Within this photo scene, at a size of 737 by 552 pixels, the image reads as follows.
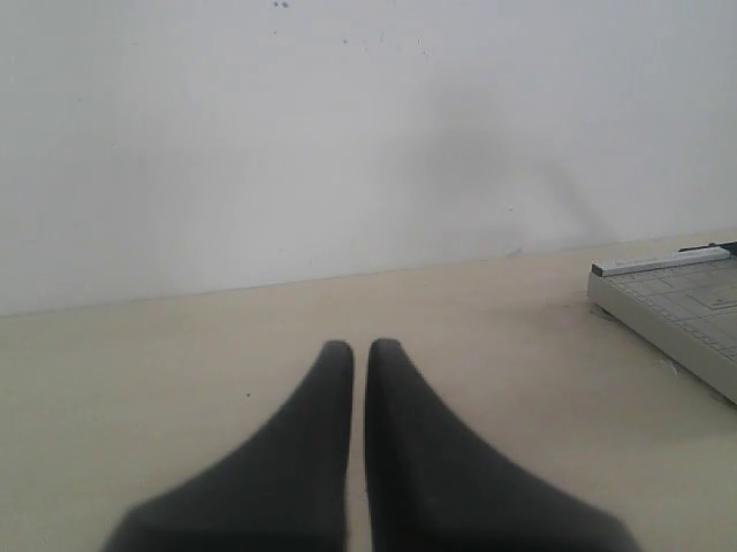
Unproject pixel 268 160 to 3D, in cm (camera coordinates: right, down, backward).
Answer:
(-10.8, -10.2, -63.2)

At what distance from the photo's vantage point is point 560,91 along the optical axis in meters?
0.682

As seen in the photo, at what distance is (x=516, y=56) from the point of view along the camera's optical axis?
0.653m

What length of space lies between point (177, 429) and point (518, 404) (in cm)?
27.6

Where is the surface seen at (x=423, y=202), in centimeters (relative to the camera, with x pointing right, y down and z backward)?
(7.1, -6.0, -69.6)

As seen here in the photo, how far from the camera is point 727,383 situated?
45.6cm

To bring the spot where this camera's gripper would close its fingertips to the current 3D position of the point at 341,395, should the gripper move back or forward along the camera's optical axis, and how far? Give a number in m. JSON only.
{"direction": "back", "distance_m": 0.029}

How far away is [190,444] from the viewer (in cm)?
44.1

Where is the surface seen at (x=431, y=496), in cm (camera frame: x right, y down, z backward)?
(0.7, 2.6, -6.0)

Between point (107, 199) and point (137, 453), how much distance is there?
0.955 feet

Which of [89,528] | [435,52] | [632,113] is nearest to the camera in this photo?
[89,528]

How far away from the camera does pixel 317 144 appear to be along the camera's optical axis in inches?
25.09

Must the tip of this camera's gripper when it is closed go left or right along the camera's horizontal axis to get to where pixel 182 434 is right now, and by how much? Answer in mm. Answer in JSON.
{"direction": "left", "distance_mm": 147}

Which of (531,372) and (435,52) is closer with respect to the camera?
(531,372)

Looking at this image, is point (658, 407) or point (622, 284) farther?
point (622, 284)

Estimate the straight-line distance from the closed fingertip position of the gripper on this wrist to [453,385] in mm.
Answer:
391

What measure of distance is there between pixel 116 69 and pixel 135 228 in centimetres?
16.7

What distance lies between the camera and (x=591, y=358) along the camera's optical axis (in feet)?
1.716

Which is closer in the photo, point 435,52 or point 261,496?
point 261,496

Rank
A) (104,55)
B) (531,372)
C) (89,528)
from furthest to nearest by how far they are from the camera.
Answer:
(104,55) → (531,372) → (89,528)

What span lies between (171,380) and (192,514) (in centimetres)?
50.5

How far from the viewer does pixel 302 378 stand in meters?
0.513

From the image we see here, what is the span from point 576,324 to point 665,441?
0.579ft

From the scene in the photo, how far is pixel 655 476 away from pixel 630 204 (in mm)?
469

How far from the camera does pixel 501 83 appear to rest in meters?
0.661

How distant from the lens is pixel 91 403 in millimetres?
498

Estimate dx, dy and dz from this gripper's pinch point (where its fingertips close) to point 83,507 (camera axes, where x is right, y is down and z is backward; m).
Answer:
(-0.192, 0.142, -0.268)
